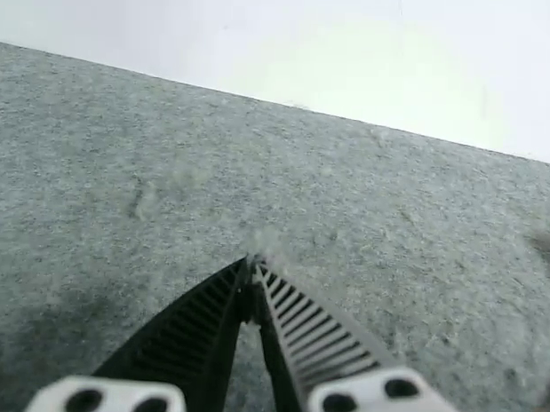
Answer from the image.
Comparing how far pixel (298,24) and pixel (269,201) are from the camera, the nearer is pixel (269,201).
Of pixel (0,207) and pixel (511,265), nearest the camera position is pixel (0,207).
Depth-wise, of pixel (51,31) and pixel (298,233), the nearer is pixel (298,233).
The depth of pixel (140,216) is 0.273 m.
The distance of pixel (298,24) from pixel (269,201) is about 0.196 m.
